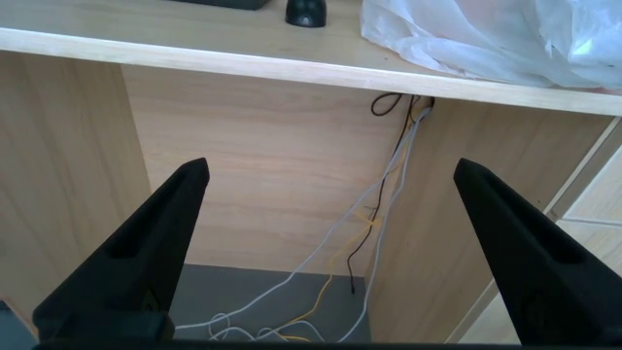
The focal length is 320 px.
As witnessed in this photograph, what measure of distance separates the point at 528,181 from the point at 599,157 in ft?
0.30

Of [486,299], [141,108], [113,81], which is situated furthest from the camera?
[141,108]

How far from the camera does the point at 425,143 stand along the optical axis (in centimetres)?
72.9

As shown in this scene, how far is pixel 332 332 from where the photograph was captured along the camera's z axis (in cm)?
103.1

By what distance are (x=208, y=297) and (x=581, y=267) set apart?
1.15 metres

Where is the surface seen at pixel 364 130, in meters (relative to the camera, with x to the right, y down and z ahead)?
(0.155, -0.136, 0.826)

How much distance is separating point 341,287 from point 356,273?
7.5 centimetres

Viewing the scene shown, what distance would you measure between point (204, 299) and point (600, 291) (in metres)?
1.15

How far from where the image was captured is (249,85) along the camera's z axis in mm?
760

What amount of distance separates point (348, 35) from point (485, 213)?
0.30 m

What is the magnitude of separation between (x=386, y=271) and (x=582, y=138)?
663 millimetres

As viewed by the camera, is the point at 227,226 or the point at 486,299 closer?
the point at 486,299

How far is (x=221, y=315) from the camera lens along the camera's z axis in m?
1.05

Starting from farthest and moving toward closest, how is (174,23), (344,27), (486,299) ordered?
(486,299), (344,27), (174,23)

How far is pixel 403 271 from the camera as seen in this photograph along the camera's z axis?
79.6cm

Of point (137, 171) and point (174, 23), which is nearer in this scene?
point (174, 23)

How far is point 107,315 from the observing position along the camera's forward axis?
0.07m

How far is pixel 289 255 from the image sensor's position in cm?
113.8

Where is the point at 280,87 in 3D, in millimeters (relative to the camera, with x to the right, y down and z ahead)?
(-61, -232, 767)

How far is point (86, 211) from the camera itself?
2.292ft

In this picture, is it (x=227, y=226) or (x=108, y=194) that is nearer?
(x=108, y=194)

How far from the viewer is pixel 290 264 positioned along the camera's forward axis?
117.2cm

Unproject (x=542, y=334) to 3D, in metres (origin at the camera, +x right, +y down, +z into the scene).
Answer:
(0.062, 0.039, 0.081)
